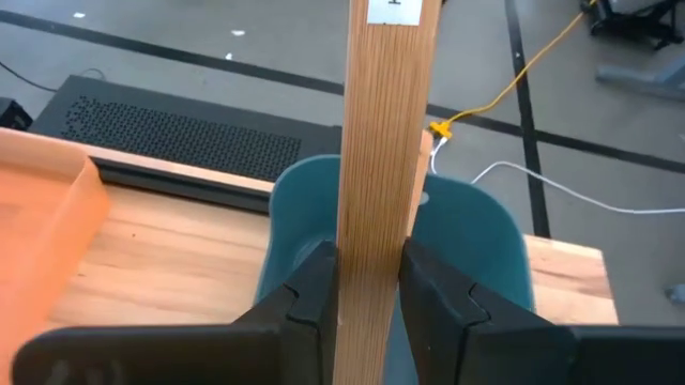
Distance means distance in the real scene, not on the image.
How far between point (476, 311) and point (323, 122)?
4.887 feet

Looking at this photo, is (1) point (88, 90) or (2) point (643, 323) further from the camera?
(2) point (643, 323)

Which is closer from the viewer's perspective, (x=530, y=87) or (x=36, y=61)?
(x=36, y=61)

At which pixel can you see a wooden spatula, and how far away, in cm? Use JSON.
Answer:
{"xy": [386, 160], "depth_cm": 9.1}

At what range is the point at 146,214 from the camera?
341 millimetres

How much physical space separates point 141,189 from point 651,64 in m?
2.772

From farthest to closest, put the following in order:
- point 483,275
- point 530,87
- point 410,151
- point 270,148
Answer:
point 530,87, point 270,148, point 483,275, point 410,151

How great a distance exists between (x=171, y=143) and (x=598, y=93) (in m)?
2.170

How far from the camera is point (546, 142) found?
1.639 metres

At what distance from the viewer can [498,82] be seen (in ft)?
5.891

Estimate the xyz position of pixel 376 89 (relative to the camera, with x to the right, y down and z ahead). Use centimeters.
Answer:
(0.9, -2.5, 8.4)

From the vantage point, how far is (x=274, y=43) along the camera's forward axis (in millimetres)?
1709

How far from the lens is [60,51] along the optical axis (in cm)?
151.0

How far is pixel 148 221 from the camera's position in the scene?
338mm

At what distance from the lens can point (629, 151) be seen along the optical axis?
169.1 cm

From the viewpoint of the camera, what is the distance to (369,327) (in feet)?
0.360

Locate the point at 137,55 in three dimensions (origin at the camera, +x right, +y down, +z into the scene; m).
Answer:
(-0.914, -0.628, 1.558)

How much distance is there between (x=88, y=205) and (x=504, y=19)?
94.09 inches
